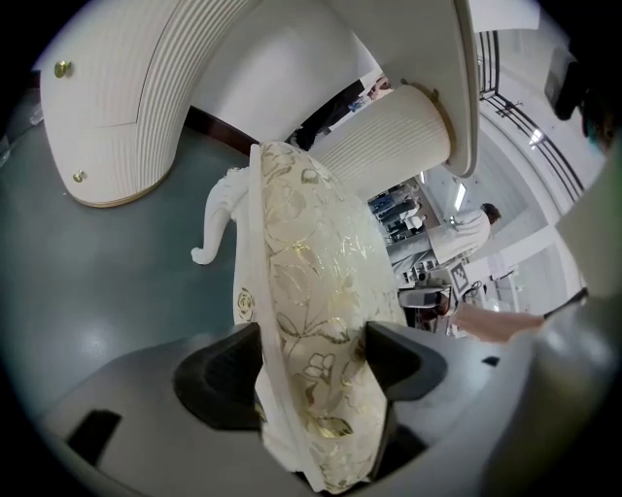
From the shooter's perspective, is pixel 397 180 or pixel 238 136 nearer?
pixel 397 180

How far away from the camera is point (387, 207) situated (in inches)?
173.59

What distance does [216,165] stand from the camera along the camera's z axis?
485mm

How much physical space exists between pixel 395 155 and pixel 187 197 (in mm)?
640

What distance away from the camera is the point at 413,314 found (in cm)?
25.5

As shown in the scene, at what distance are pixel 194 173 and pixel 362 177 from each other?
0.57 m

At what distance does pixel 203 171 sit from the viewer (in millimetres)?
436

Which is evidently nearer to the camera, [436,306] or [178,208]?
[436,306]

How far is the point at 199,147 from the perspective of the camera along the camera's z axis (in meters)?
0.43

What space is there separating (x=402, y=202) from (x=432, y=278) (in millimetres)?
4949

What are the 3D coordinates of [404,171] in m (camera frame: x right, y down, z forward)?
(0.284, -0.240, 0.375)

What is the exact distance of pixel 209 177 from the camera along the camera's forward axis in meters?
0.45

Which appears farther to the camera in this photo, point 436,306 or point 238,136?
point 238,136

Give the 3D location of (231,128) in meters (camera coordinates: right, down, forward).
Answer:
(-0.356, -0.536, 0.491)

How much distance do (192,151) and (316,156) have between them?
477 mm

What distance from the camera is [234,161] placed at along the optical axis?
567 millimetres

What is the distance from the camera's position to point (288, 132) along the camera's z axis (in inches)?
23.20

